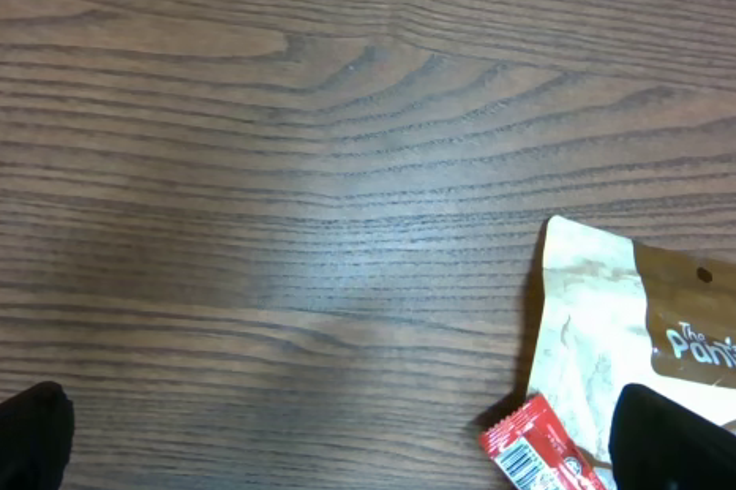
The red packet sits 15.2 centimeters from the gripper's fingertips.
